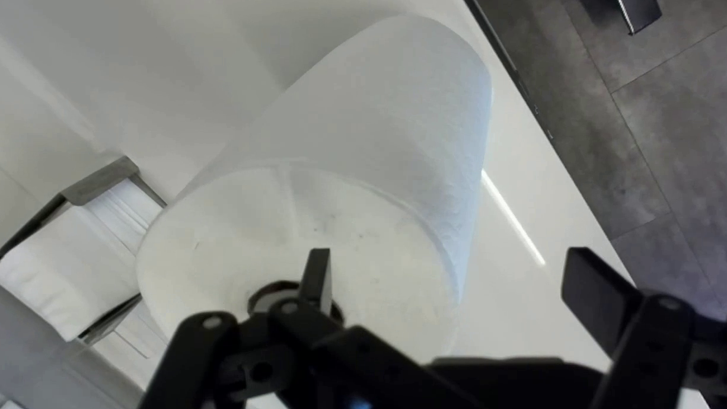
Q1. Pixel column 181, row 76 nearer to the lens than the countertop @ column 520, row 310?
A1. Yes.

